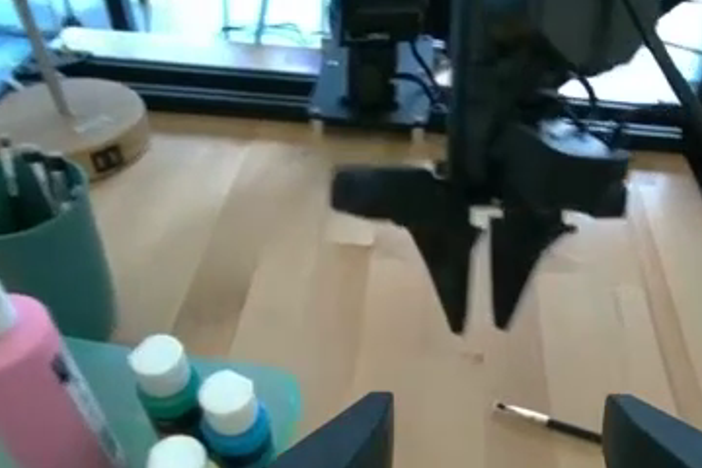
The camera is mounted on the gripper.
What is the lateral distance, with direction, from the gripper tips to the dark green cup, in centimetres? 24.6 cm left to line up with the dark green cup.
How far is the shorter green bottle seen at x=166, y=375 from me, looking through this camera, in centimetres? I'd say 32.8 cm.
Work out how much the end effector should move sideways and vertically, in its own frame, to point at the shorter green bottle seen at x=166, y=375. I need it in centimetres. The in-plane displacement from the gripper axis to the shorter green bottle seen at x=166, y=375 amounts to 15.3 cm left and 8.8 cm down.
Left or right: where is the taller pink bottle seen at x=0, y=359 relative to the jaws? It's left for the taller pink bottle seen at x=0, y=359.
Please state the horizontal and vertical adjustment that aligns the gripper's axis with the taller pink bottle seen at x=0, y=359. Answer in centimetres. The sideways and vertical offset from the gripper's axis to the taller pink bottle seen at x=0, y=359 is 20.5 cm left and 6.0 cm down.
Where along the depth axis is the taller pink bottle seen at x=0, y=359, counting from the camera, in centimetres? Close to 27.8 cm.
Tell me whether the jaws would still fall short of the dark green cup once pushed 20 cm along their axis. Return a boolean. True
